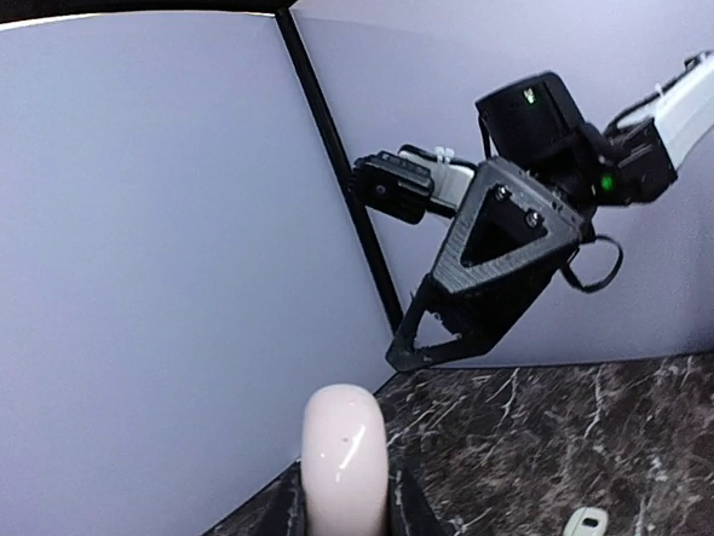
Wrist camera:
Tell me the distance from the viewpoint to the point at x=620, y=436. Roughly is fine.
Around 47 centimetres.
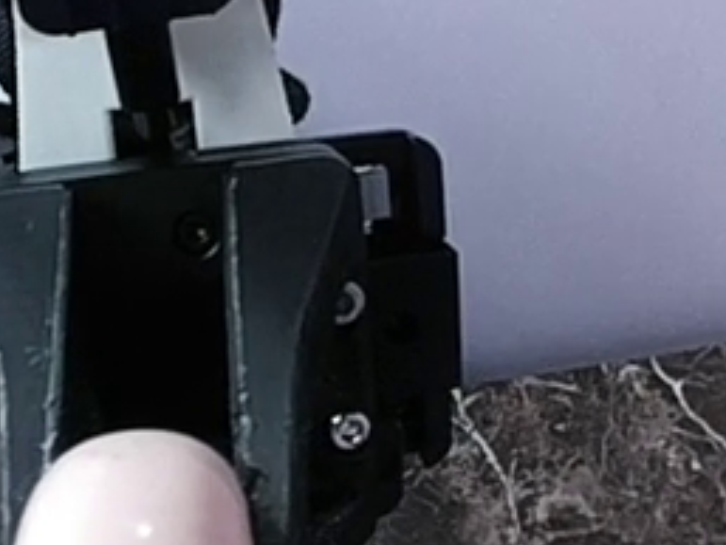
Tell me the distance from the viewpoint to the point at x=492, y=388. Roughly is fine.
Around 74 centimetres.
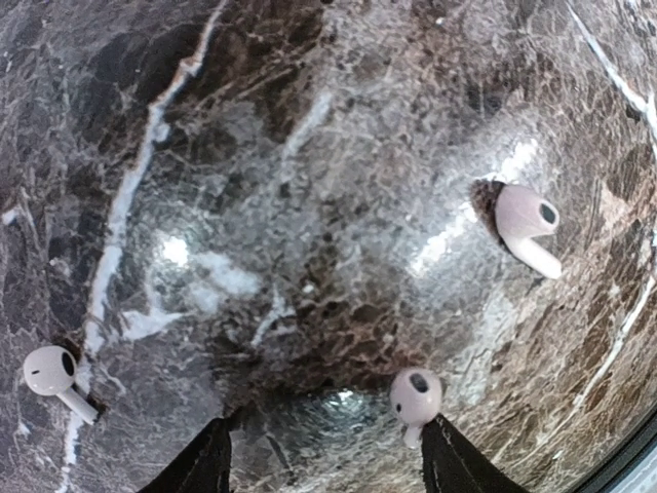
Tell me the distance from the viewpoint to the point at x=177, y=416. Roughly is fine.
Around 10 centimetres.
